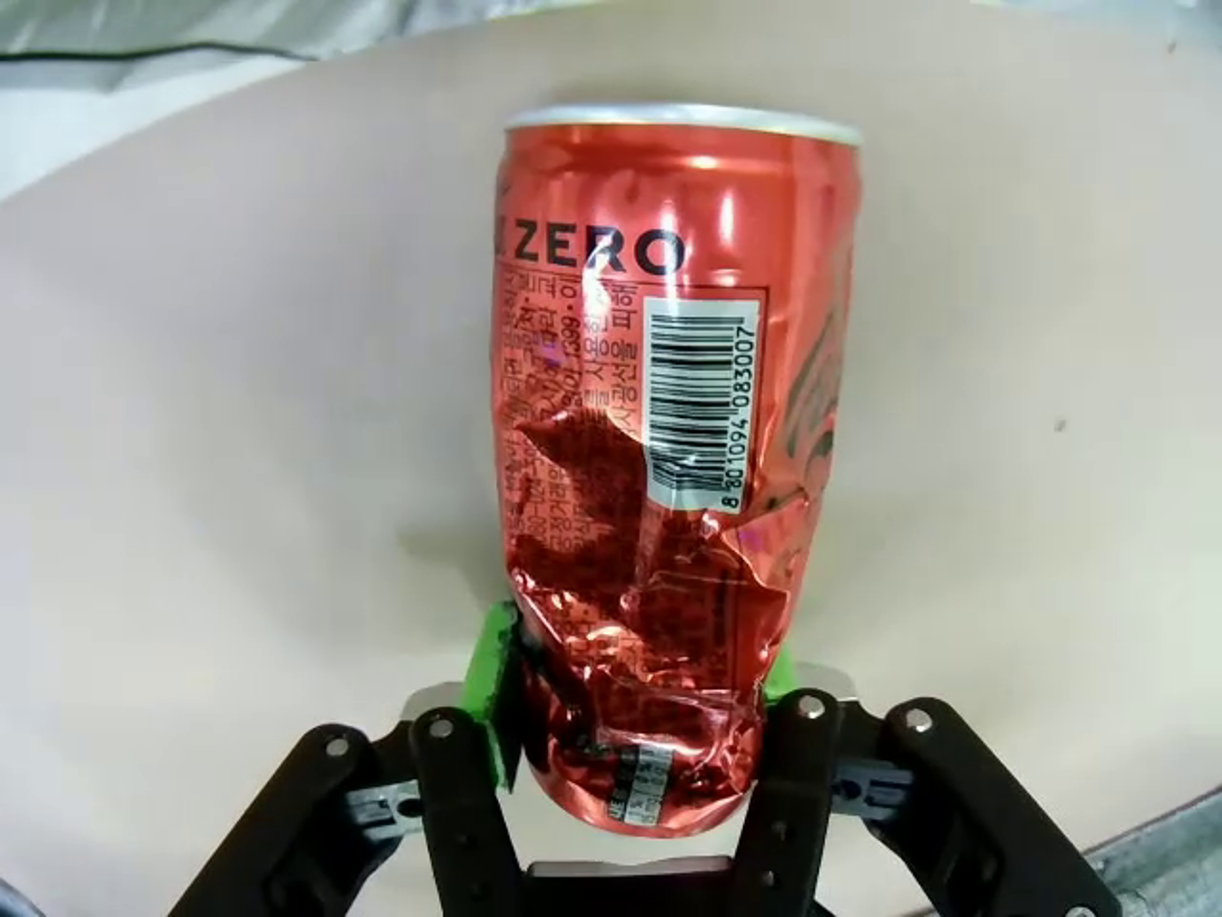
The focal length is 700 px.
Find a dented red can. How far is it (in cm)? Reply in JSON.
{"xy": [667, 440], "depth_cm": 9.1}
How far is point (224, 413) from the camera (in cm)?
13.2
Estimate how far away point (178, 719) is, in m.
0.17
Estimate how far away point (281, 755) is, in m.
0.17
